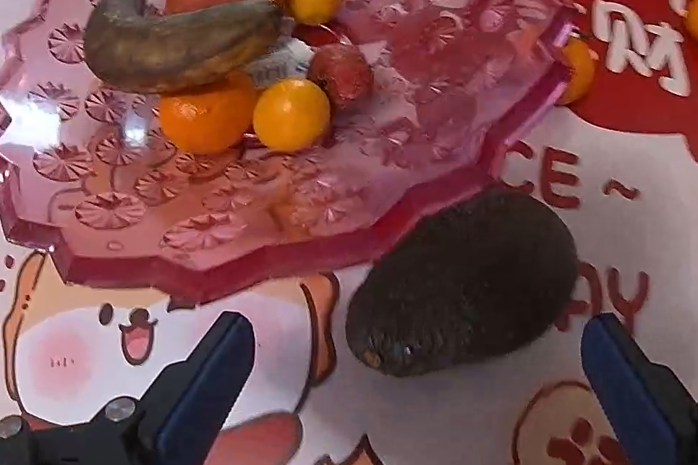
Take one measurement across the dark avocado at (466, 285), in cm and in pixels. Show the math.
Physical size ≈ 8.5 cm
Edges: (347, 341), (572, 236)
Size in the image = √((572 − 347)² + (341 − 236)²) = 248 px
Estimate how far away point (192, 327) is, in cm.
16.3
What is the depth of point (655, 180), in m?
0.207
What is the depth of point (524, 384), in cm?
16.1
